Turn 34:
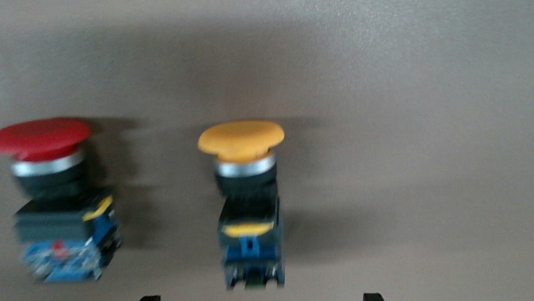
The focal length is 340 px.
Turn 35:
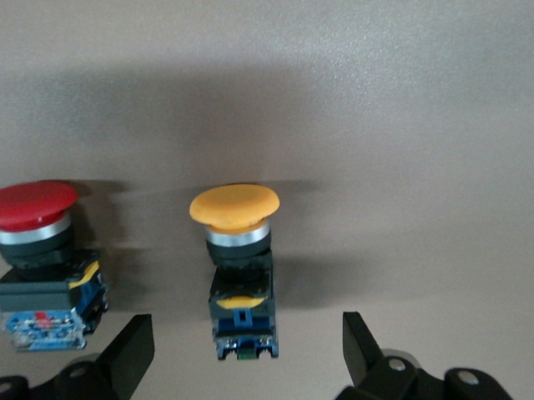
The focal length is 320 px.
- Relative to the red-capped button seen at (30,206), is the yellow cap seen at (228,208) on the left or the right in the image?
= right
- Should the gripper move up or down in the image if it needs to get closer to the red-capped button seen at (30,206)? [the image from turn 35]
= up
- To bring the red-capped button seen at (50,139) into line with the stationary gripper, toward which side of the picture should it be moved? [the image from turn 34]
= right
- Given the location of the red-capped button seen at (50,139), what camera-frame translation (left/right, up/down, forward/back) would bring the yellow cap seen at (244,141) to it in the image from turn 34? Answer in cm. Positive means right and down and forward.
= (-8.7, -0.1, +0.1)
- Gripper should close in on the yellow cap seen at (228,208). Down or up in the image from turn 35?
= up
